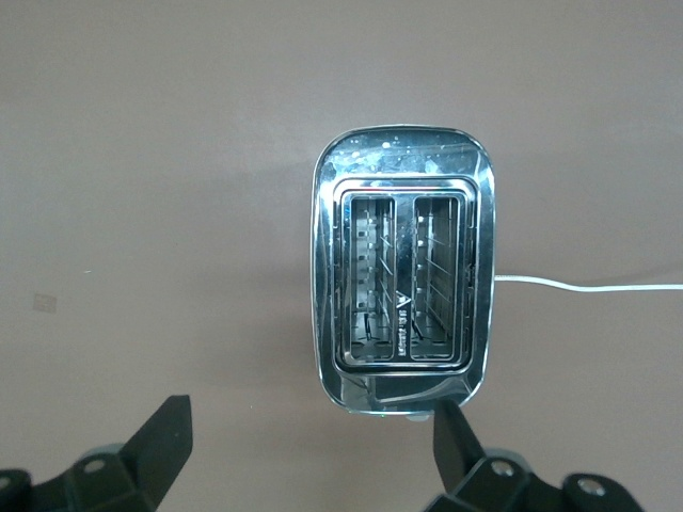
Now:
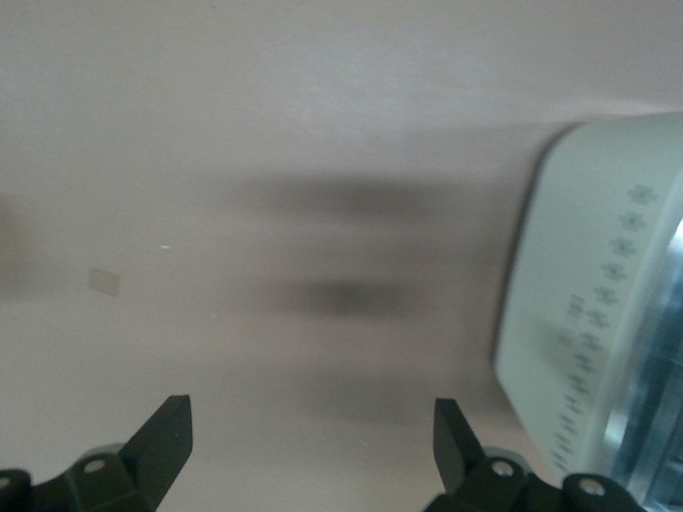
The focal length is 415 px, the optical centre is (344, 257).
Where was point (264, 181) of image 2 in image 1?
[149, 218]
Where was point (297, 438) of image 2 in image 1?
[197, 408]
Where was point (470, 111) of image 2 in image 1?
[274, 157]
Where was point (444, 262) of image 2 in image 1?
[278, 258]
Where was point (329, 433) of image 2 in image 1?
[220, 400]
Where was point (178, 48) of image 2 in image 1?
[85, 140]
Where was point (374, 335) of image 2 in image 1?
[239, 317]
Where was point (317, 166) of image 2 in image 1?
[183, 204]
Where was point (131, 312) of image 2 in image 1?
[65, 323]
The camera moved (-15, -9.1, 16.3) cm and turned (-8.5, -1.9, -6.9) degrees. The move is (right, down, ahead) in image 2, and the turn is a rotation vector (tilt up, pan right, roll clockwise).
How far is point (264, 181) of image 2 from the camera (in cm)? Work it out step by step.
In image 1: (149, 218)
Lens distortion: small
Without the rotation = (149, 218) rotated by (8.5, 1.9, 6.9) degrees = (170, 133)
Parallax in x = 170 − 264 = -94 px
Pixels from centre = 170 − 344 = -174 px
Depth = (focal length × move right − pixels from centre × move ahead) ÷ parallax = (415 × (-15) − (-174) × 16.3) ÷ (-94) = (-6225 − (-2836.2)) ÷ (-94) = -3388.8 ÷ (-94) = 36.1 cm
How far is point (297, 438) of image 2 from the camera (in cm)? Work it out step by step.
In image 1: (197, 408)
Lens distortion: small
Without the rotation = (197, 408) rotated by (8.5, 1.9, 6.9) degrees = (205, 324)
Parallax in y = 324 − 438 = -114 px
Pixels from centre = 324 − 257 = 67 px
Depth = (focal length × move down − pixels from centre × move ahead) ÷ parallax = (415 × (-9.1) − 67 × 16.3) ÷ (-114) = (-3776.5 − 1092.1) ÷ (-114) = -4868.6 ÷ (-114) = 42.7 cm
